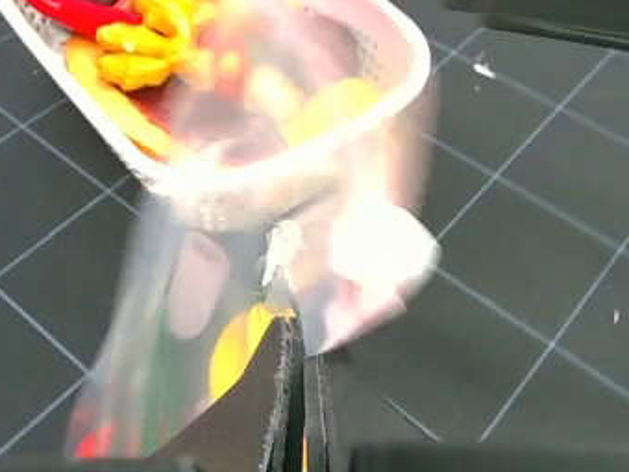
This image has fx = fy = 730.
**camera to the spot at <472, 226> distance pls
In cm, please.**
Approximately 53.6 centimetres

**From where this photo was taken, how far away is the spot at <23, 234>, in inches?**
Approximately 20.8 inches

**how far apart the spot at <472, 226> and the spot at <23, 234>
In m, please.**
Approximately 0.328 metres

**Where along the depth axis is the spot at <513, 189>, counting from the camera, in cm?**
Approximately 55.8 centimetres

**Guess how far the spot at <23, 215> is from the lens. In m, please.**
Approximately 0.537 metres

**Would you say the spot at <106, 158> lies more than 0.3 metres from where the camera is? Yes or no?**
Yes

